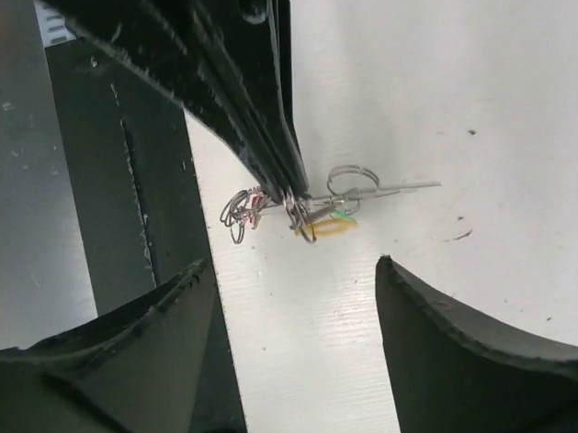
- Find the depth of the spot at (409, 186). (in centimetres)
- ~35 cm
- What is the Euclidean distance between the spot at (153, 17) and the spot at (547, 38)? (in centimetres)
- ~36 cm
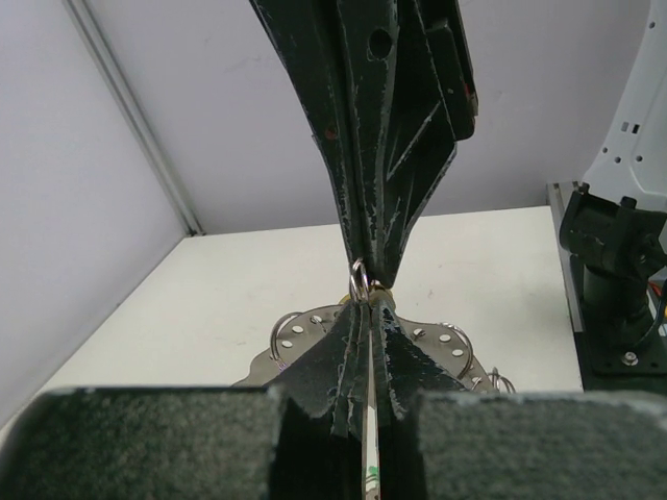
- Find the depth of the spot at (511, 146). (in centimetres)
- ~71 cm
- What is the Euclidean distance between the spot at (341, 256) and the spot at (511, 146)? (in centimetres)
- ~33 cm
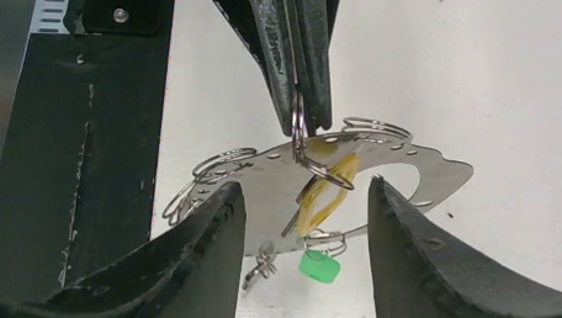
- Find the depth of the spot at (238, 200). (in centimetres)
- ~13 cm
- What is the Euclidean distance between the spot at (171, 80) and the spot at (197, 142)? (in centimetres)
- ~6 cm
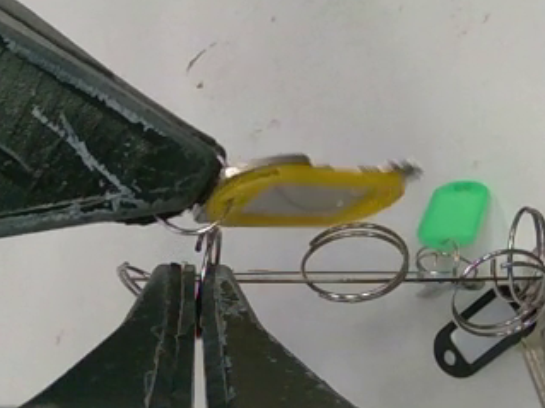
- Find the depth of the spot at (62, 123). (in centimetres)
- ~15 cm
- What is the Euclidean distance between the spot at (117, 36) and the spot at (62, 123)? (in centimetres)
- ~37 cm
